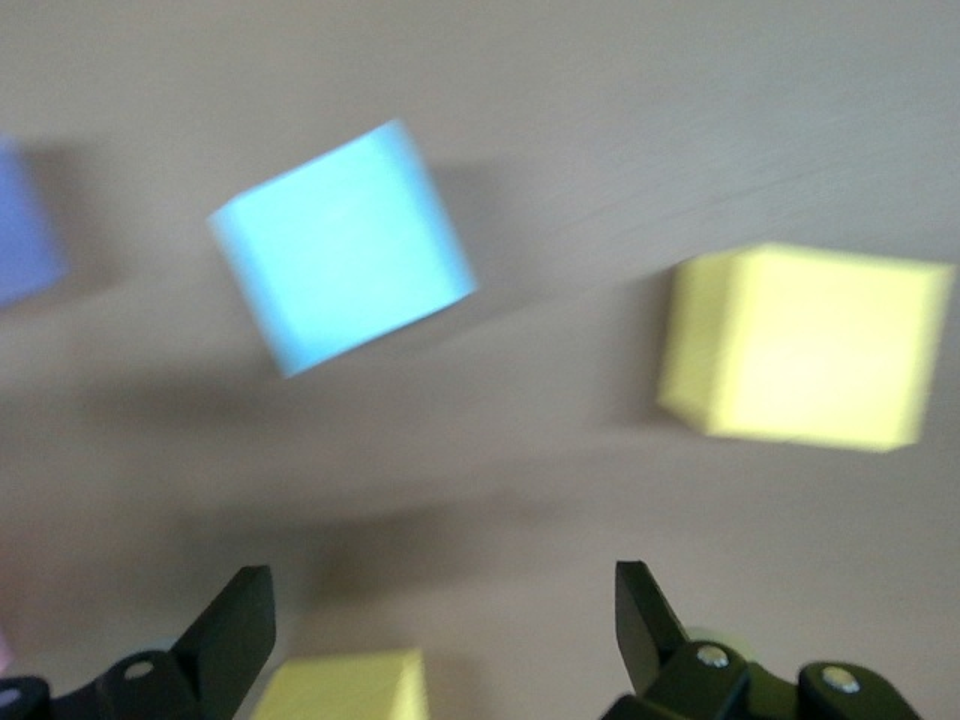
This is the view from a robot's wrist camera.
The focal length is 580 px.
> Which way in the image, up or down, should the robot move the yellow block at pixel (378,686) to put it at the blue block at pixel (341,248)?
Up.
> Along the gripper's pointing axis, does a displacement of 5 inches leave the fingertips short of the plane level with the yellow block at pixel (378,686)?
No.
> Gripper needs to line up with the blue block at pixel (341,248). Right or left?
Left.
> Would the yellow block at pixel (378,686) be described as being to the right of the gripper?
No.
